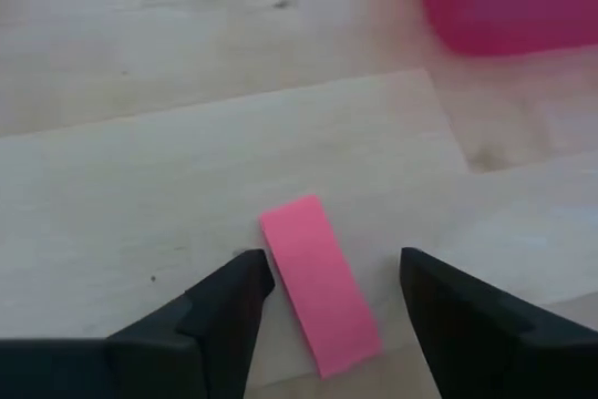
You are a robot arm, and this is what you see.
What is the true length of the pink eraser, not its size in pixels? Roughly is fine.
Approximately 4 centimeters
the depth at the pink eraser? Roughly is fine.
Approximately 9 centimeters
